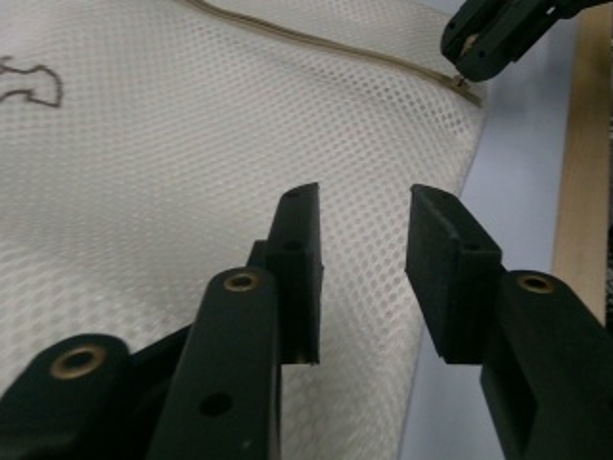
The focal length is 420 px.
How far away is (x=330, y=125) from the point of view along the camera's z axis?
18.7 centimetres

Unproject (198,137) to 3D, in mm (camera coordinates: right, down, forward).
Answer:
(-46, -40, 182)

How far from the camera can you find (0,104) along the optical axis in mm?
175

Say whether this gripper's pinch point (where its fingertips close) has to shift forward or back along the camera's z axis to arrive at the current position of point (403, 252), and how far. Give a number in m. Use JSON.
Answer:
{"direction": "forward", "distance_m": 0.044}

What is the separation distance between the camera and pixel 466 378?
137 millimetres

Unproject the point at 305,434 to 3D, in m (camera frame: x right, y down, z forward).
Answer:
(0.000, 0.056, 0.114)

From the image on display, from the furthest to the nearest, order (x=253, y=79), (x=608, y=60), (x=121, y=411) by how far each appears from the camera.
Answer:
1. (x=608, y=60)
2. (x=253, y=79)
3. (x=121, y=411)

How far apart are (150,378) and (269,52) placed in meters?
0.179

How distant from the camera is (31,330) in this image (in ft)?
0.375

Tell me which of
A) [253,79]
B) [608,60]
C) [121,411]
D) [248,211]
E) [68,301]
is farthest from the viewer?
[608,60]

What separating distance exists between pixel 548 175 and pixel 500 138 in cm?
2.8

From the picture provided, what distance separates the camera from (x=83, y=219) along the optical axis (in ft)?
0.492

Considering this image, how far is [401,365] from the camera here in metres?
0.133

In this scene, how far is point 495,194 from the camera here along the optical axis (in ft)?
0.582

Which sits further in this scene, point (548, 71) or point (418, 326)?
point (548, 71)

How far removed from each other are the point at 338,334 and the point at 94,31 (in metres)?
0.187

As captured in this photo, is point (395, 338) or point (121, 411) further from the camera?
point (395, 338)

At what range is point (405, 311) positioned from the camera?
14.2 cm

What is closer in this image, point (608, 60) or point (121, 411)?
point (121, 411)

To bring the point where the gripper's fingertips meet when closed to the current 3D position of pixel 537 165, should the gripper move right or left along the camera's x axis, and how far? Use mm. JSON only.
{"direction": "right", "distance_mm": 90}

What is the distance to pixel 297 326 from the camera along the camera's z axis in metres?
0.082

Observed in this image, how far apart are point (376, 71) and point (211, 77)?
7.9cm

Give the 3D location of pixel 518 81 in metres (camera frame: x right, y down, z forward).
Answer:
(0.115, -0.081, 0.217)

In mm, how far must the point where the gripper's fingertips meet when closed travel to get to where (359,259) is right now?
43

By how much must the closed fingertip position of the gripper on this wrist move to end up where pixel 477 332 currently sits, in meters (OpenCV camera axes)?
(0.016, 0.018, -0.031)

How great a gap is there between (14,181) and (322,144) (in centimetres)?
11.7

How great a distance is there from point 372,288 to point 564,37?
0.213 meters
